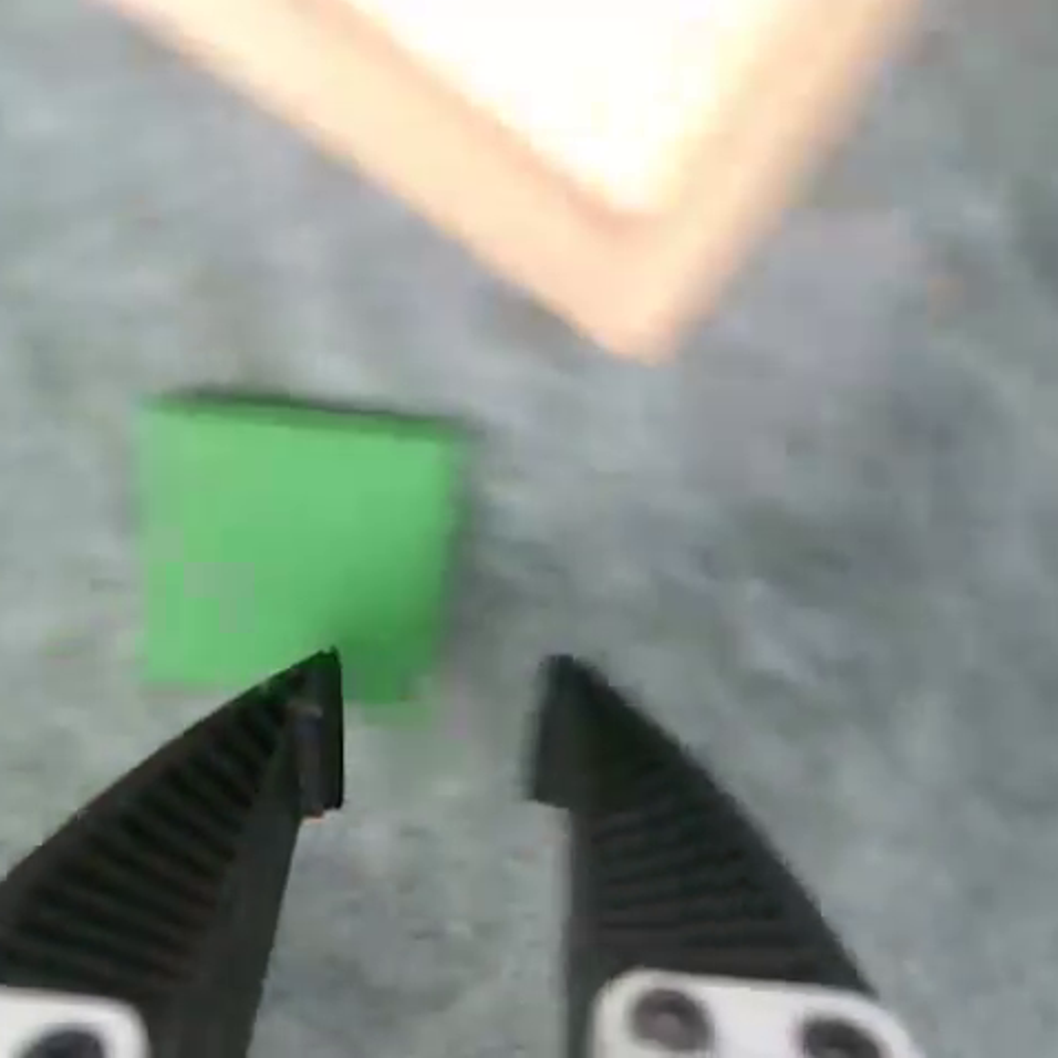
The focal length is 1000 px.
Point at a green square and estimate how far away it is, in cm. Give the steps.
Pixel: (295, 521)
Edge pixels: (143, 534), (445, 564)
Size in the image = √((445 - 143)² + (564 - 534)²) = 303 px
Actual size ≈ 3.5 cm
Depth = focal length · actual size / size in the image = 1000 · 3.5 / 303 = 11.6 cm
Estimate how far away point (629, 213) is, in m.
0.10
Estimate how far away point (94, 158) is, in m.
0.11
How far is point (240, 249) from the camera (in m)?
0.11
